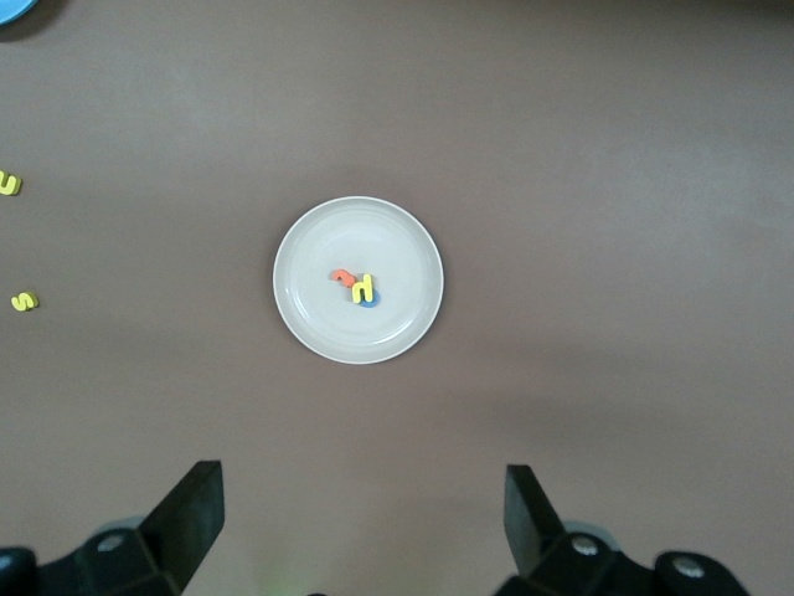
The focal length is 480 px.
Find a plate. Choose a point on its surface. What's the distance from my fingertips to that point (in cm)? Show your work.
Where the fingertips would meet: at (368, 474), depth ~ 16.4 cm
Plate: at (351, 239), depth ~ 56.8 cm
Ahead = object depth - fingertip depth = 56.8 - 16.4 = 40.4 cm
Right of the fingertips ~ -4.6 cm
Down from the fingertips ~ -13.2 cm
Distance = sqrt(ahead**2 + right**2 + down**2) = sqrt(40.4**2 + (-4.6)**2 + (-13.2)**2) = 42.7 cm
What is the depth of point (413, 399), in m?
0.61
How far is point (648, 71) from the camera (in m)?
0.54
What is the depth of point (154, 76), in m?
0.54
